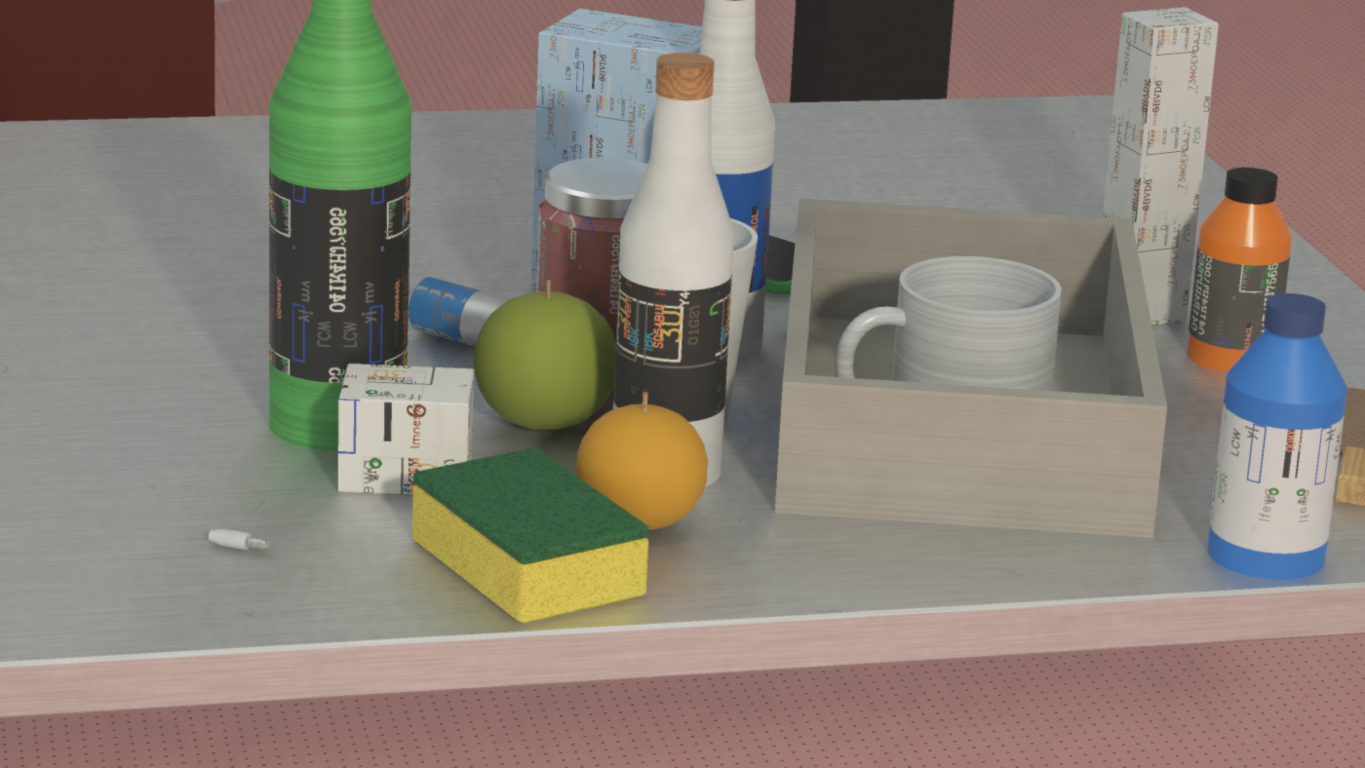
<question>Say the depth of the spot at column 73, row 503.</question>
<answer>1.8 m</answer>
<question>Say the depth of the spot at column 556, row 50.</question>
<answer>2.1 m</answer>
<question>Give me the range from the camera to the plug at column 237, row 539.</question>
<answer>1.7 m</answer>
